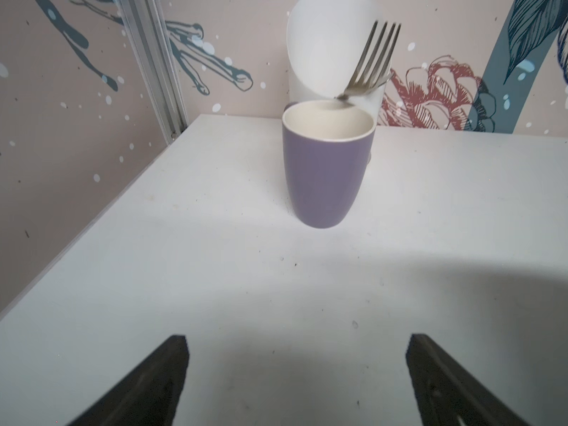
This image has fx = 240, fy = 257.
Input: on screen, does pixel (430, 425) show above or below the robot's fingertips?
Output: below
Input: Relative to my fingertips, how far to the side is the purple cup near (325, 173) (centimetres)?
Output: right by 2.2
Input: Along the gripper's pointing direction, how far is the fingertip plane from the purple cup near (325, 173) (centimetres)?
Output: 12.9
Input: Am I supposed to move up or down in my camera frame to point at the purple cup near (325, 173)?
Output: up
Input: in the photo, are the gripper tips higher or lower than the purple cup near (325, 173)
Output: lower
